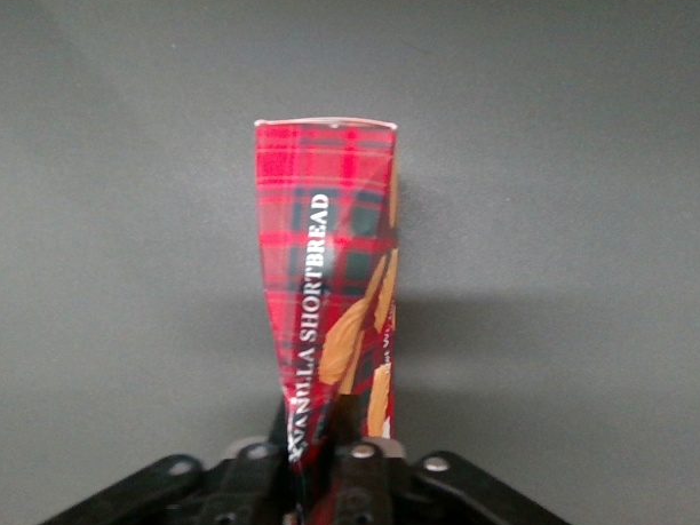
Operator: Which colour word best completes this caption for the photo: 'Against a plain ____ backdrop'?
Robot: Gray
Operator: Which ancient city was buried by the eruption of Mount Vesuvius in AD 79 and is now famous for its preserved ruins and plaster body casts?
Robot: The city was Pompeii.
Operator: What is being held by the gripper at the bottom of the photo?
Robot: It is holding a red tartan box of vanilla shortbread.
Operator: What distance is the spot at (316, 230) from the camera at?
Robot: About 11.5 centimeters.
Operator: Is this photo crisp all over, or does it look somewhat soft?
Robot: It looks somewhat soft and slightly blurry.
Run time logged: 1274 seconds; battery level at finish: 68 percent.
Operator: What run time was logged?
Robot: 1274 seconds
